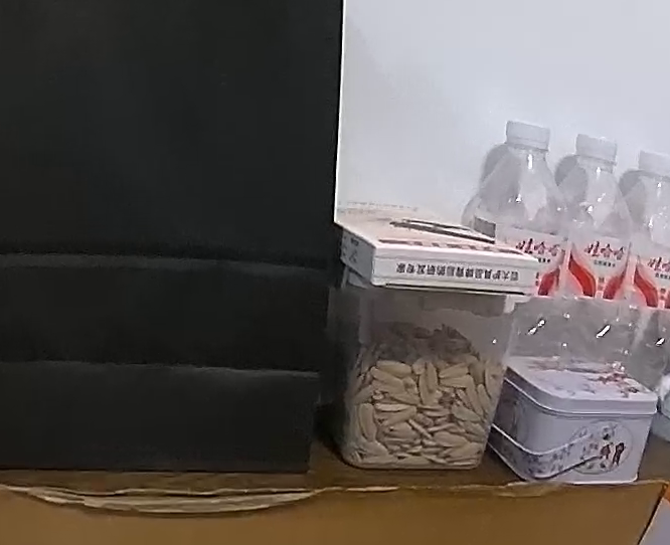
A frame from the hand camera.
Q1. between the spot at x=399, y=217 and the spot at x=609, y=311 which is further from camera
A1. The spot at x=609, y=311

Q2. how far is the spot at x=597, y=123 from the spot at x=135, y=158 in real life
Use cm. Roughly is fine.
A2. 38 cm

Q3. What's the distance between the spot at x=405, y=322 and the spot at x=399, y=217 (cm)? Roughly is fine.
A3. 8 cm

